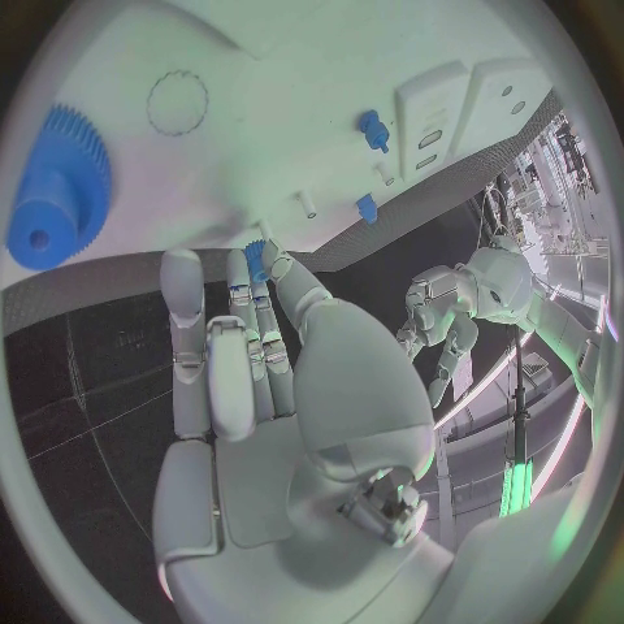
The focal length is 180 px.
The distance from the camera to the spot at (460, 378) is 86 centimeters.
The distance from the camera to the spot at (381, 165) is 13 centimeters.
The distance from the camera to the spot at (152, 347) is 45 centimeters.
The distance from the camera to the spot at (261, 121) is 6 centimeters.
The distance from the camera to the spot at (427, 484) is 160 centimeters.
